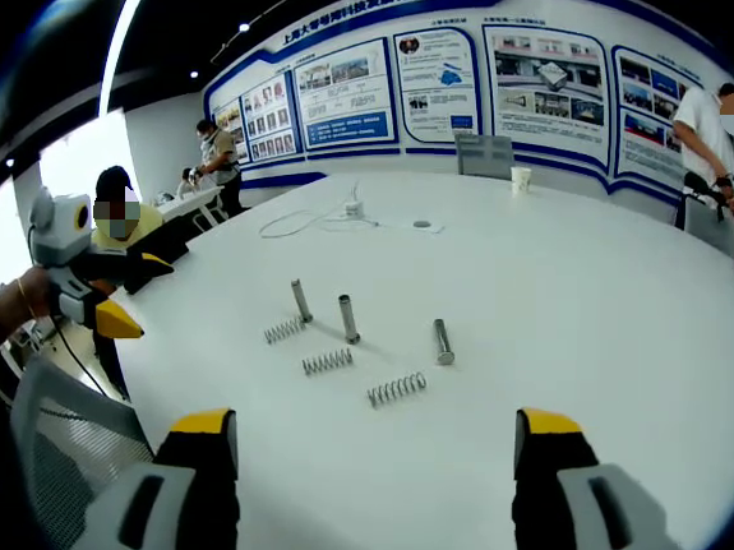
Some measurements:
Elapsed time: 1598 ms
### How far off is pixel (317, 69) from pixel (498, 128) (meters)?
1.91

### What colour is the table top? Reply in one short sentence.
The table top is white.

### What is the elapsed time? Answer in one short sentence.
The elapsed time is 1598 ms.

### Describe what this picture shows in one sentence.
Three metal springs and three metal pins sit on a large table in a room with posters on the wall, with a few people around and gripper jaws in the foreground.

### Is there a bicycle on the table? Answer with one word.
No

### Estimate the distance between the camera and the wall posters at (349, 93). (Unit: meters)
2.19

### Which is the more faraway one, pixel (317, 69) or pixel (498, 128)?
pixel (317, 69)

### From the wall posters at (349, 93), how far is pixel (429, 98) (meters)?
0.83

